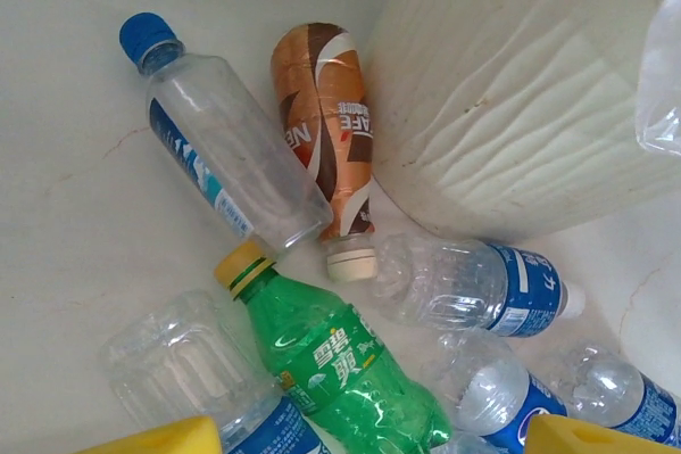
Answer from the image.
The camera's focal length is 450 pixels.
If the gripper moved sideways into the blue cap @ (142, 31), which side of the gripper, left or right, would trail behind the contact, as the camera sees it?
Right
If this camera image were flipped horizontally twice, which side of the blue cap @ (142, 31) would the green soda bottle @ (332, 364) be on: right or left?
Right
